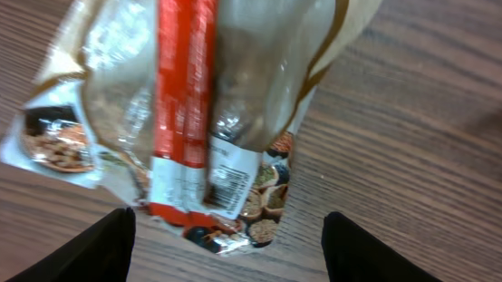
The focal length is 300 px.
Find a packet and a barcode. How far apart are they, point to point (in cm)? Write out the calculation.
Packet: at (300, 0), depth ≈ 12.2 cm
Barcode: at (229, 180), depth ≈ 13.6 cm
Gap in the image plane ≈ 8.3 cm
Depth gap = 13.6 − 12.2 = 1.4 cm
Total distance = √(gap in the image plane² + depth gap²) = √(8.3² + 1.4²) = 8.4 cm
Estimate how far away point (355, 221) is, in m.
0.160
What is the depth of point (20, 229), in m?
0.215
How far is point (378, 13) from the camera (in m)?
0.137
